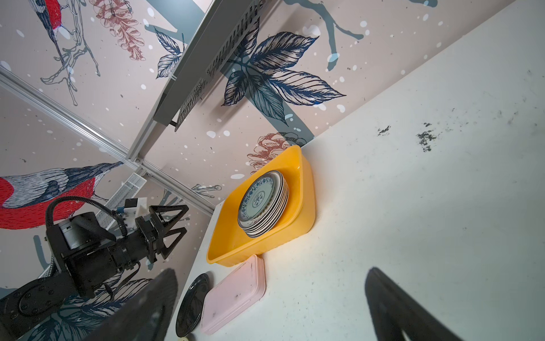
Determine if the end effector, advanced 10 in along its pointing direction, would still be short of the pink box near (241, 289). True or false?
False.
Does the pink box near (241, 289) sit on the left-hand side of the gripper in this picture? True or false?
True.
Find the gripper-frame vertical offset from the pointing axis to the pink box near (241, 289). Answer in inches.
down 12.8
